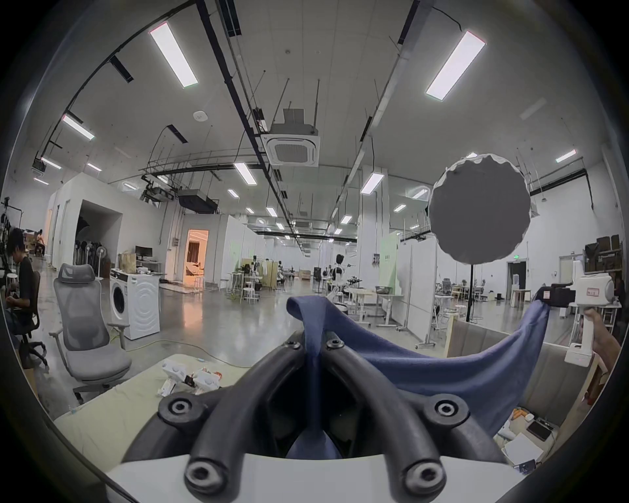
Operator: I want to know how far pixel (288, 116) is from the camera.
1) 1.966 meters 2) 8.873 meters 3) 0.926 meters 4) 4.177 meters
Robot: 4)
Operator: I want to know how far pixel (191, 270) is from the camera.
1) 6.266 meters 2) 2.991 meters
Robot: 1)
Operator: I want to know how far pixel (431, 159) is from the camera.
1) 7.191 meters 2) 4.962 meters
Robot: 2)
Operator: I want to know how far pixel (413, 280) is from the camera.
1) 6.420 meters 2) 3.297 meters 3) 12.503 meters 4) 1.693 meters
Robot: 2)
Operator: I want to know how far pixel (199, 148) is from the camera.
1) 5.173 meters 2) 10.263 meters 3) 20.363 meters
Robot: 1)
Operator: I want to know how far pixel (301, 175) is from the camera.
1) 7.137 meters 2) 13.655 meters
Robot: 1)
